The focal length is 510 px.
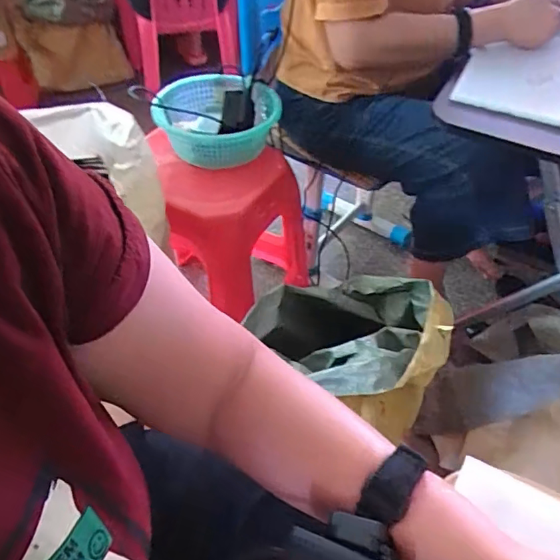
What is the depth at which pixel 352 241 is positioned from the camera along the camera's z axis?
1.588 m

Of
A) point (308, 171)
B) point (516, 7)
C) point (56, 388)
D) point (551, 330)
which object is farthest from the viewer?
point (308, 171)

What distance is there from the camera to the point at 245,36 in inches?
47.16

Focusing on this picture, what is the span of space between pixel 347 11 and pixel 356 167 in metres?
0.333

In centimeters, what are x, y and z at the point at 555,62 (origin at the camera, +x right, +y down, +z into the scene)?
(45.4, -35.8, 84.1)

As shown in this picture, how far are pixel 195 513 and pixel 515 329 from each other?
82.0 cm

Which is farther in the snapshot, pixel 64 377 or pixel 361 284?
pixel 361 284

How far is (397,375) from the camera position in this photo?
2.136ft

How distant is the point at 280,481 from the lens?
1.112 ft

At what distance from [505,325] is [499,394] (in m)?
0.155

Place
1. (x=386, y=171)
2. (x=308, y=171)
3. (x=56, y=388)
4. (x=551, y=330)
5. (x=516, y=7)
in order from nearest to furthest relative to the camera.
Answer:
(x=56, y=388)
(x=516, y=7)
(x=551, y=330)
(x=386, y=171)
(x=308, y=171)

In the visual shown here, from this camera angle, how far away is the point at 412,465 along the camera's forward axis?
12.12 inches

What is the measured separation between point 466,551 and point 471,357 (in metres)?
0.899

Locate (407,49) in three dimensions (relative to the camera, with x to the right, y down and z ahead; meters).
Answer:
(0.213, -0.386, 0.853)

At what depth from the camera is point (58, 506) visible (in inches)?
8.66

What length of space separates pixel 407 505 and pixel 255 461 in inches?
4.08

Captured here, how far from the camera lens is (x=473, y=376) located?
990 mm

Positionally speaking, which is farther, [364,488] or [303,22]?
[303,22]

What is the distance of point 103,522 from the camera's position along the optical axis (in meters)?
0.240

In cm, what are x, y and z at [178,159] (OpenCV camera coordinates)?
(-20.3, -24.1, 101.9)

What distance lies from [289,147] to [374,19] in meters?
0.423

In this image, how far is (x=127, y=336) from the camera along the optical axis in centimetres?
35.3

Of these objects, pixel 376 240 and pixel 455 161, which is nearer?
pixel 455 161
